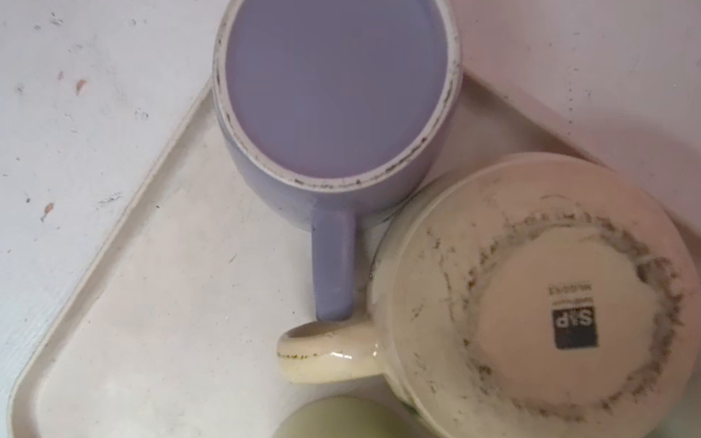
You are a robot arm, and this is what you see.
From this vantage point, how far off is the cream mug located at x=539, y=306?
14.3 cm.
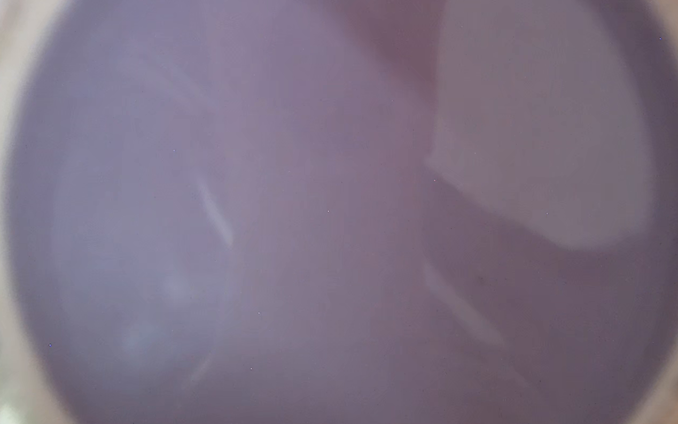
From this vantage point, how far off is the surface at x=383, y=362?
7.1 cm.
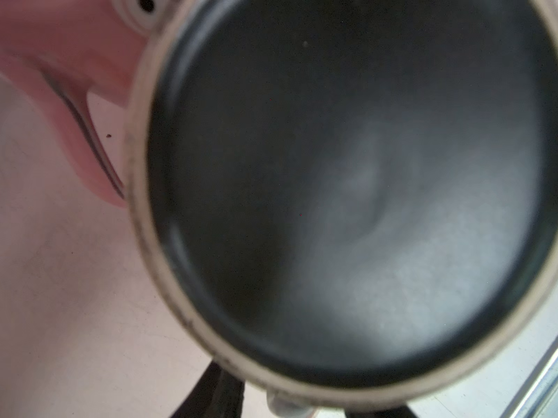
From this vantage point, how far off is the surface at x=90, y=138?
15.6 cm.
